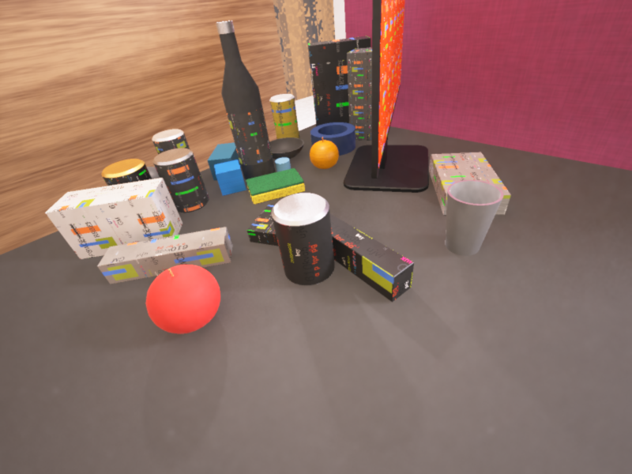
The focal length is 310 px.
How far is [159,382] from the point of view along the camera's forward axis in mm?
337

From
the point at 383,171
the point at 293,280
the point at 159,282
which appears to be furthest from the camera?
the point at 383,171

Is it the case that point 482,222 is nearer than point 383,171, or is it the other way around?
point 482,222

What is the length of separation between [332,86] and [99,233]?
65.2cm

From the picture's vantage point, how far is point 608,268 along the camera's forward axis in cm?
39.8

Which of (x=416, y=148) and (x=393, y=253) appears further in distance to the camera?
(x=416, y=148)

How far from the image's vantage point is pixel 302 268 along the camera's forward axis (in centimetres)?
40.5

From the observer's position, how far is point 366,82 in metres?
0.750

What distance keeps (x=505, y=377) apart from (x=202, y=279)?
33.8cm

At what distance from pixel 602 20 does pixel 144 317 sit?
36.63 inches

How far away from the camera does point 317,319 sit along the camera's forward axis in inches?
15.05

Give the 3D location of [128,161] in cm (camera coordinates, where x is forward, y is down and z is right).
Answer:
(58.3, -14.3, -35.5)

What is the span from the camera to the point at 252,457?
0.272 m

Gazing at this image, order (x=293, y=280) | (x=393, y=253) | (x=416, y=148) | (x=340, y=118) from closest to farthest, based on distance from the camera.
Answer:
(x=393, y=253) → (x=293, y=280) → (x=416, y=148) → (x=340, y=118)

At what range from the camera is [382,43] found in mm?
356

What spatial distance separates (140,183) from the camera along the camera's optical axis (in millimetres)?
527

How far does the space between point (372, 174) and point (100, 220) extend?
1.429 ft

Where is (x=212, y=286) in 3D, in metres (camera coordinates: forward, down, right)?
(0.372, 0.060, -0.125)

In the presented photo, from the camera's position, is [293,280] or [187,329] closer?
[187,329]

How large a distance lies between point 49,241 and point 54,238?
10 millimetres

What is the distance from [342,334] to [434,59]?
0.789m

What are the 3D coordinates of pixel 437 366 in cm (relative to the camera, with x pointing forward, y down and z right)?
(32.0, 13.4, 12.6)

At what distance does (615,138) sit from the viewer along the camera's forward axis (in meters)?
0.637
